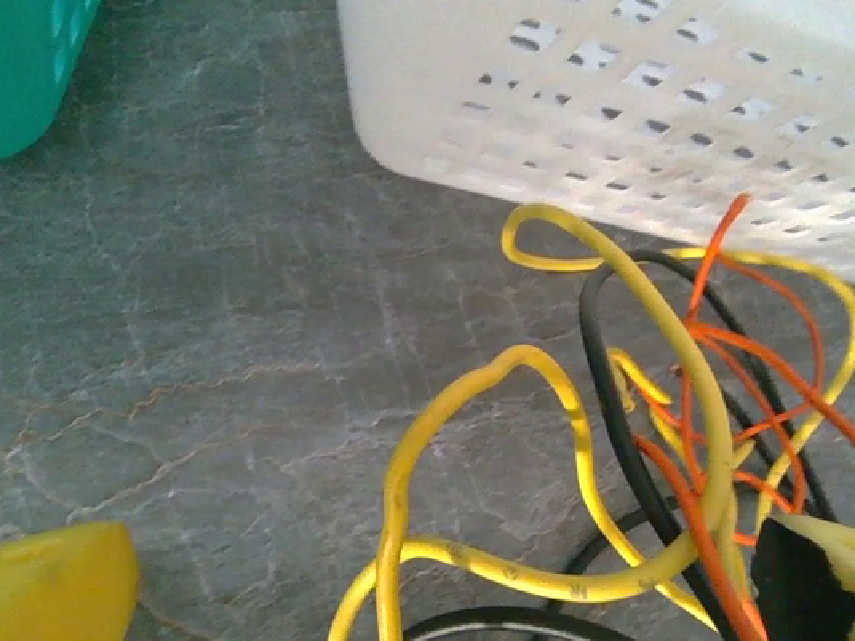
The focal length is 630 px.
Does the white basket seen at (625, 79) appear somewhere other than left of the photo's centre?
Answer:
yes
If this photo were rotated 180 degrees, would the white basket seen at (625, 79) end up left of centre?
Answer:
yes
